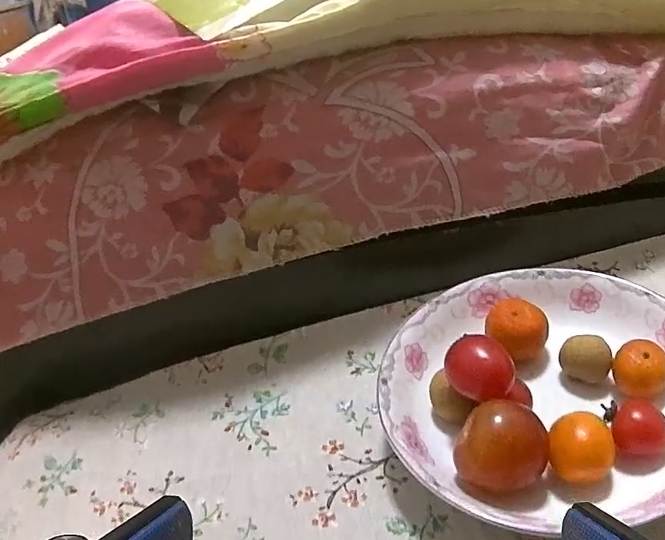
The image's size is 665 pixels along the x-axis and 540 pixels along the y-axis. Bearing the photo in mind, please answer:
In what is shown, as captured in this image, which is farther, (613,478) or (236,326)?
(236,326)

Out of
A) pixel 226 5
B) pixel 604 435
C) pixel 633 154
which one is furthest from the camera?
pixel 633 154

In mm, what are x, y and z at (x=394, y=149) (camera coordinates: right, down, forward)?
(37, -76, 351)

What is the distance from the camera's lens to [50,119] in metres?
0.31

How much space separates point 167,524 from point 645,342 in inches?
10.01

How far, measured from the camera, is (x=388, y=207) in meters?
0.36

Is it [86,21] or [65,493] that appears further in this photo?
[86,21]

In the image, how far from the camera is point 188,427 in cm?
32.8

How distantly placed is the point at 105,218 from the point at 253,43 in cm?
13.7

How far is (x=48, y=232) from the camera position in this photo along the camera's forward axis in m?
0.34

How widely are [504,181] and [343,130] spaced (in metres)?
0.11

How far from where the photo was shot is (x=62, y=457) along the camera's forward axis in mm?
322

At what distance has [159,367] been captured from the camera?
0.38 meters

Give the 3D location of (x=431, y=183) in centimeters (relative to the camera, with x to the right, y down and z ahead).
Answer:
(6.1, -5.5, 35.5)

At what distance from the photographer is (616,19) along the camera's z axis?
0.35 meters

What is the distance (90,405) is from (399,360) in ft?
0.69

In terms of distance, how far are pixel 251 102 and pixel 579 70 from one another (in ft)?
0.70

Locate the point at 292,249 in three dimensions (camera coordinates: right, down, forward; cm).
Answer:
(-2.5, -1.3, 35.5)

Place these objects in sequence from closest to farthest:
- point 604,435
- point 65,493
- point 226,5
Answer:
point 604,435, point 65,493, point 226,5

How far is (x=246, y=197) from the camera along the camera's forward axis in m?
0.35

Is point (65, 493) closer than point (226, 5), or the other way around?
point (65, 493)

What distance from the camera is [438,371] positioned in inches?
11.28

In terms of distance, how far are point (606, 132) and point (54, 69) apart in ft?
1.17
